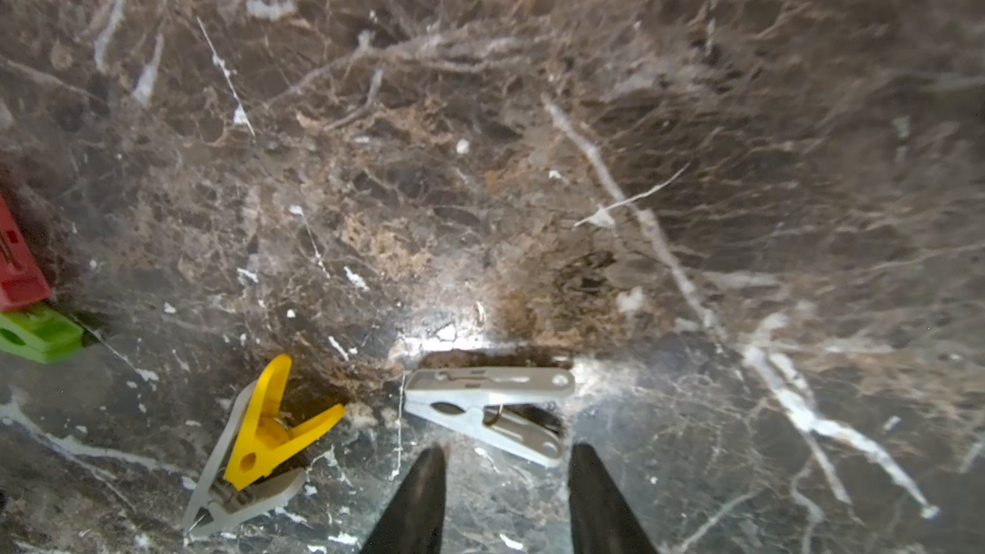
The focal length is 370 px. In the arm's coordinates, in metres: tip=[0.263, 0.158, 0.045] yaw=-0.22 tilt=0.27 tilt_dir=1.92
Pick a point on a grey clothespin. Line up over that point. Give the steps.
Grey clothespin: pixel (450, 397)
Spot straight below the gripper: (520, 395)
Gap right in the image ≈ -0.023 m
Gap up in the image ≈ 0.001 m
Image right, in the arm's axes = (cos(yaw), sin(yaw)) = (cos(-0.22), sin(-0.22)) = (0.976, -0.218)
Image up, in the arm's axes = (-sin(yaw), cos(yaw)) = (0.218, 0.976)
Move = gap right · image right + gap up · image up = -0.023 · (0.976, -0.218) + 0.001 · (0.218, 0.976) = (-0.022, 0.006) m
New position = tip + move = (0.263, 0.158) + (-0.022, 0.006) = (0.241, 0.164) m
Length of the move = √((-0.022)² + 0.006²) = 0.023 m
Already lined up (within 0.02 m)? 0.023 ≥ 0.02, so no
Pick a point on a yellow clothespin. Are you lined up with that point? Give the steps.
Yellow clothespin: pixel (269, 443)
Spot straight below the gripper: (520, 395)
Gap right in the image ≈ -0.094 m
Gap up in the image ≈ -0.025 m
Image right, in the arm's axes = (cos(yaw), sin(yaw)) = (cos(-0.22), sin(-0.22)) = (0.976, -0.218)
Image up, in the arm's axes = (-sin(yaw), cos(yaw)) = (0.218, 0.976)
Move = gap right · image right + gap up · image up = -0.094 · (0.976, -0.218) + (-0.025) · (0.218, 0.976) = (-0.097, -0.004) m
New position = tip + move = (0.263, 0.158) + (-0.097, -0.004) = (0.166, 0.154) m
Length of the move = √((-0.097)² + (-0.004)²) = 0.097 m
Lined up (within 0.02 m)? 0.097 ≥ 0.02, so no
